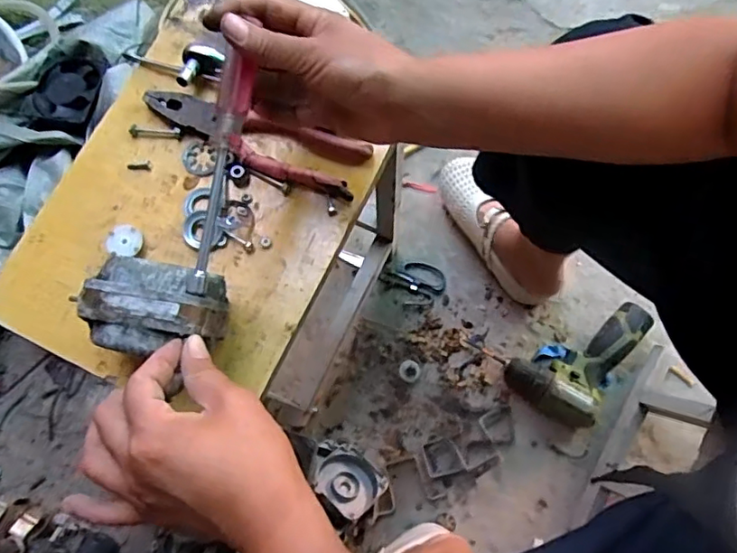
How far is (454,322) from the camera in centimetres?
86.2

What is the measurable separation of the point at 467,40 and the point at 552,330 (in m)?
0.559

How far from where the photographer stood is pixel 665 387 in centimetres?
76.7

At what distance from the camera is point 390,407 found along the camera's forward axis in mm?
845

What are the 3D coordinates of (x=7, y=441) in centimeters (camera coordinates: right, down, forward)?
(-53.8, 24.6, 85.0)

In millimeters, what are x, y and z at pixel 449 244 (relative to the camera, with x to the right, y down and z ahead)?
(128, -51, 904)

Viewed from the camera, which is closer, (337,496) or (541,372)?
(337,496)

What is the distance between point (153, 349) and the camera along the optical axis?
1.171 feet

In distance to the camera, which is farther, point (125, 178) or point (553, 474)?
point (553, 474)

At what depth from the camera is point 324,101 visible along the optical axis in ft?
1.210

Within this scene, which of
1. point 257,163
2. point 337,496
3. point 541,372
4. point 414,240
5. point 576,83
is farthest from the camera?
point 414,240

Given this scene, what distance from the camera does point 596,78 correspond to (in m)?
0.345

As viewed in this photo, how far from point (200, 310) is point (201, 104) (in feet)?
0.669

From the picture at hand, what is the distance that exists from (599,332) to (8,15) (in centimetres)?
120.5

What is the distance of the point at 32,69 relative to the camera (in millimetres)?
917

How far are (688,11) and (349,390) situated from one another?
897 mm

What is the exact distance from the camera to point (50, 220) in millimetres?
458

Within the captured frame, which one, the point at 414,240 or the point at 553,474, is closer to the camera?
the point at 553,474

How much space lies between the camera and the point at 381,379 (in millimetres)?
855

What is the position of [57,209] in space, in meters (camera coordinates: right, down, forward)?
(-0.250, -0.054, 0.459)

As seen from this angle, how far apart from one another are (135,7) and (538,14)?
0.700 meters

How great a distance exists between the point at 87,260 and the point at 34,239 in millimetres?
49

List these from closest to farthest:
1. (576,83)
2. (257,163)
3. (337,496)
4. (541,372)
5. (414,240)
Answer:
(576,83) < (257,163) < (337,496) < (541,372) < (414,240)
